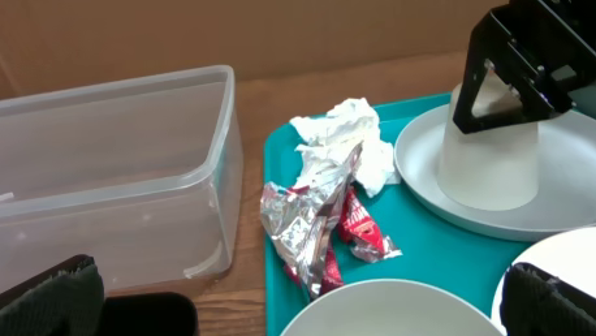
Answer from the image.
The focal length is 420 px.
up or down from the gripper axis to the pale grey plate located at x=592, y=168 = Down.
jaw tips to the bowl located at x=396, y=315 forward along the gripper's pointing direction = 9 centimetres.
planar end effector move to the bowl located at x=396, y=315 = Right by 5 centimetres; down by 12 centimetres.
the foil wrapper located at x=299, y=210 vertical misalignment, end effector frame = Down by 11 centimetres.
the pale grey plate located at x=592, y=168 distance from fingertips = 35 centimetres.
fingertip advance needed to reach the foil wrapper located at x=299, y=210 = 17 centimetres.
